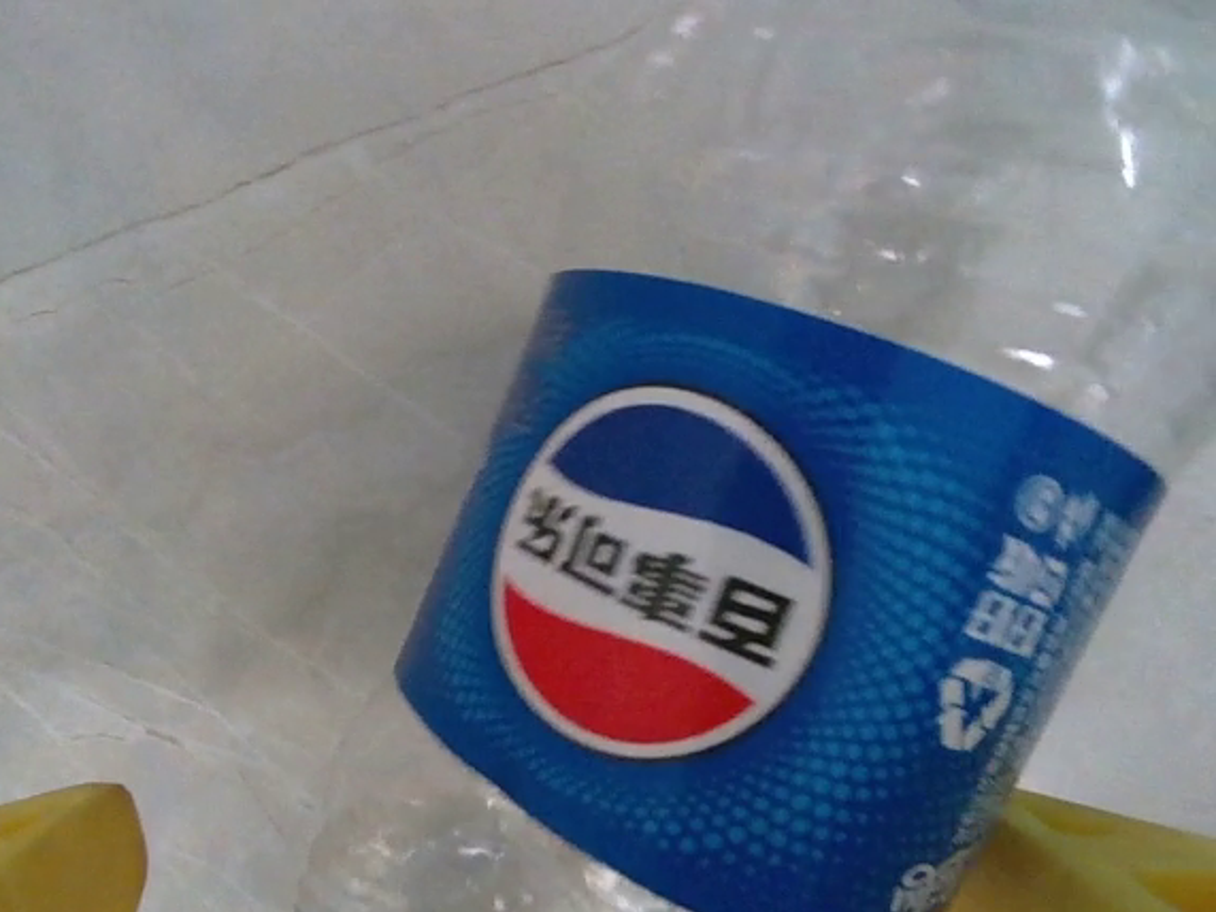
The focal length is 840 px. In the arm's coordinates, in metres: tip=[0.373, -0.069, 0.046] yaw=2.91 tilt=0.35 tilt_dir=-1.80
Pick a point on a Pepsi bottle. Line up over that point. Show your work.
Pepsi bottle: pixel (863, 395)
Where the gripper would land: (528, 745)
Offset right in the image: about 0.023 m
Offset up in the image: about 0.047 m
Image right, in the arm's axes = (cos(yaw), sin(yaw)) = (cos(2.91), sin(2.91)) = (-0.973, 0.230)
Image up, in the arm's axes = (-sin(yaw), cos(yaw)) = (-0.230, -0.973)
Move = offset right * image right + offset up * image up = 0.023 * (-0.973, 0.230) + 0.047 * (-0.230, -0.973) = (-0.033, -0.040) m
New position = tip + move = (0.373, -0.069) + (-0.033, -0.040) = (0.340, -0.109) m
Length of the move = sqrt((-0.033)^2 + (-0.040)^2) = 0.052 m
Already lined up (within 0.02 m)? 0.052 >= 0.02, so no
